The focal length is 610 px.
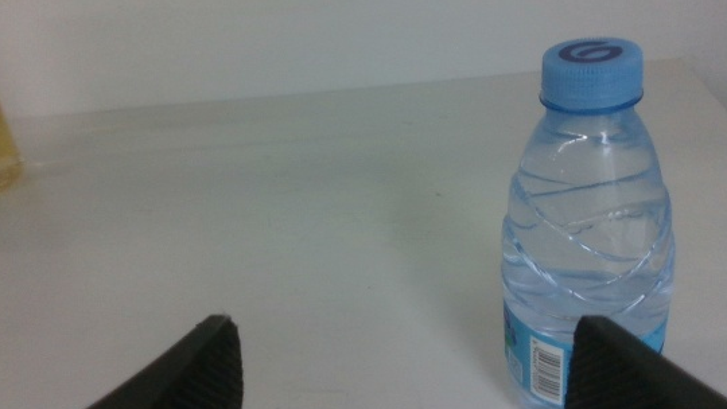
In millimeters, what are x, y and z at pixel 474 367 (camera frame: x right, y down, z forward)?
(55, 81, 302)

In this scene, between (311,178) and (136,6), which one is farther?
(136,6)

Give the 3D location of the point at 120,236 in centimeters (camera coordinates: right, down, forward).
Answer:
(-17.9, 2.3, 45.4)

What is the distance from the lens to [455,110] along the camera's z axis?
1.818 ft

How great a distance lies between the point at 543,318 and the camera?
8.88 inches

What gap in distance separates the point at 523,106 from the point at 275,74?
0.257 m

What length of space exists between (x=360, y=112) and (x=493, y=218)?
21.9 centimetres

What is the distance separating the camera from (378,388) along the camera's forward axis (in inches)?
11.84

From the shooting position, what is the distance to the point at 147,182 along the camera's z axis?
520 mm

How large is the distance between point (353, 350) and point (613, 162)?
0.180 meters

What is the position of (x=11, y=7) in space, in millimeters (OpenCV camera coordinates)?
(-357, -200, 624)

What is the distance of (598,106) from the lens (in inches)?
7.31

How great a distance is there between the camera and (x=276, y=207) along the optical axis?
456 mm

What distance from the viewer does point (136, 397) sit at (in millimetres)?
84

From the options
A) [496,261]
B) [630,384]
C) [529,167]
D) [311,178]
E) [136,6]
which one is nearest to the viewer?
[630,384]

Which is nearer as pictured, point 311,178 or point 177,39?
point 311,178

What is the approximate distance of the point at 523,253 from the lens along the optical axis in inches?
8.65

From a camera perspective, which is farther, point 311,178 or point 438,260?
point 311,178

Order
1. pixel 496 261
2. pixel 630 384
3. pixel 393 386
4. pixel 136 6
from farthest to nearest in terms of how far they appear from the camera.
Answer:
pixel 136 6
pixel 496 261
pixel 393 386
pixel 630 384

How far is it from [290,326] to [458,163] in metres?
0.199

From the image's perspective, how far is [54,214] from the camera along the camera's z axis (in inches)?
19.53

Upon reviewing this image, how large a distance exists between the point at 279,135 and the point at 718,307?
14.94 inches

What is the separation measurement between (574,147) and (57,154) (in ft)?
1.774
